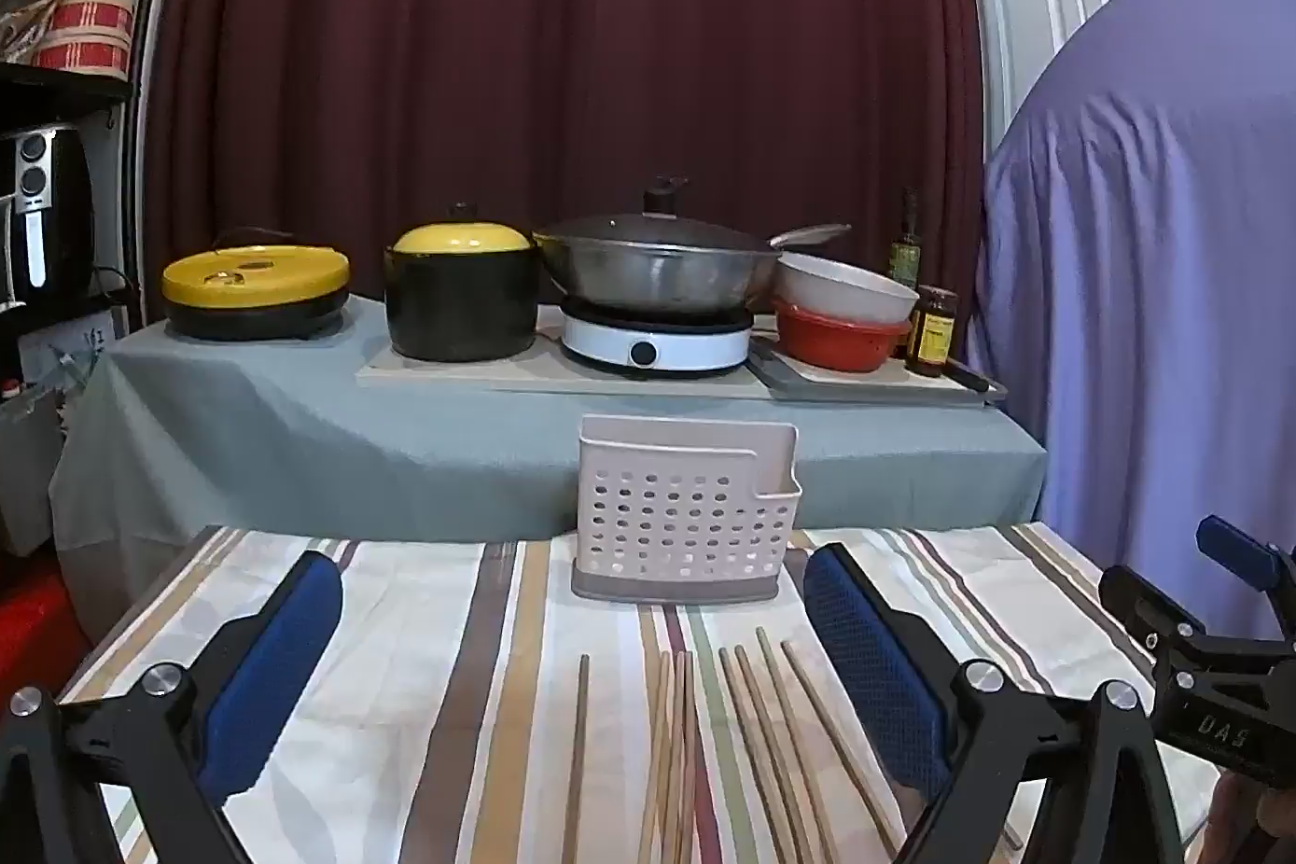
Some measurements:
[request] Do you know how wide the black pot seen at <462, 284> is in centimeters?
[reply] about 20.2 cm
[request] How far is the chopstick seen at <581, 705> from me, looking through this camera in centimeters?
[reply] about 35.0 cm
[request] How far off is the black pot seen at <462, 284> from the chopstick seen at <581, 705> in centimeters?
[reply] about 50.8 cm
